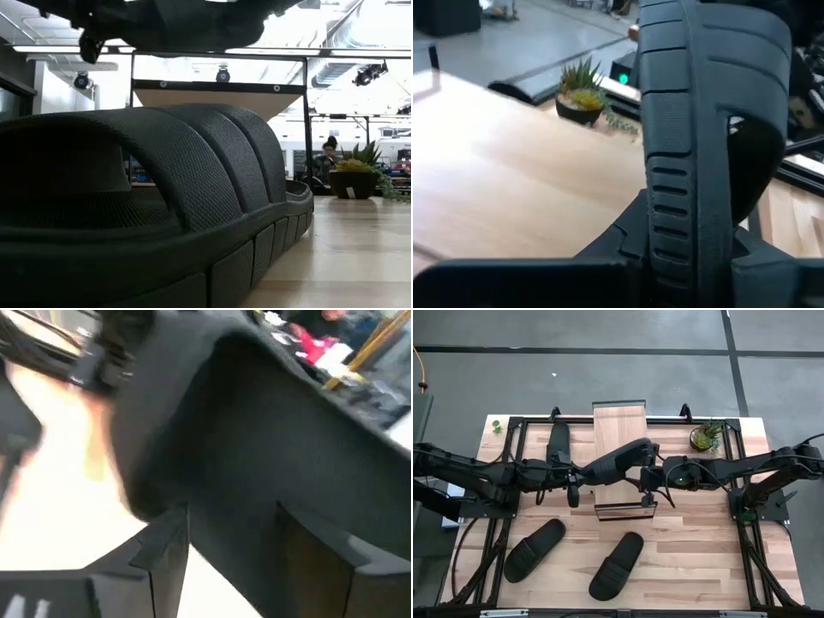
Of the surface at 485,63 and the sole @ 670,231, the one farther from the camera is the surface at 485,63.
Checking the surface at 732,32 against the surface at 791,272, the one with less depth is the surface at 791,272.
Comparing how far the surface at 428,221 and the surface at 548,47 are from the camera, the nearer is the surface at 428,221.
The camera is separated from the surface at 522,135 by 30 cm.
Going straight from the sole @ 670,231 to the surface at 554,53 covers 368 cm.
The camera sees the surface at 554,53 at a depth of 345 cm.
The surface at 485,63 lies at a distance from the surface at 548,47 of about 96 cm.
